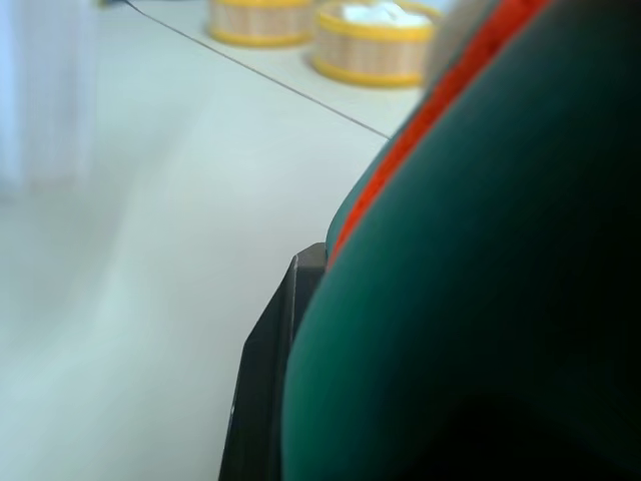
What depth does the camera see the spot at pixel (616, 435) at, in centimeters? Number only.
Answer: 5.5
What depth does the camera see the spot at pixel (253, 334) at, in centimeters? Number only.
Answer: 7.3
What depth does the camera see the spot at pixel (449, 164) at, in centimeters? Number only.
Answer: 6.0
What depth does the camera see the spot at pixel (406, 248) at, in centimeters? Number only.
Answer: 6.0
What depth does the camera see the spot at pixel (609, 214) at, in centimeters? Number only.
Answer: 5.5
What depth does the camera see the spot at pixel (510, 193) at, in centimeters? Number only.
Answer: 5.8
